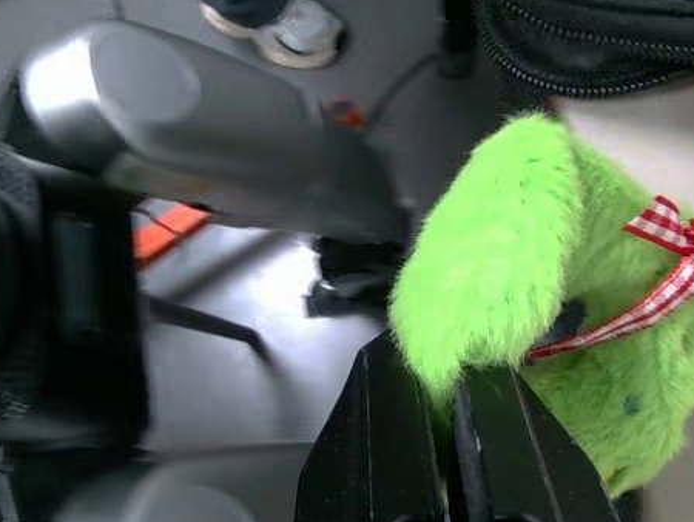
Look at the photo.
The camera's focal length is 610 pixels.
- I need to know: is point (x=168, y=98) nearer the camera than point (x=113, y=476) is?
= no
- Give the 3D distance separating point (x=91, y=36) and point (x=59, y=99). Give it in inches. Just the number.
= 1.2
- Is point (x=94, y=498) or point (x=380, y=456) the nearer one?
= point (x=380, y=456)
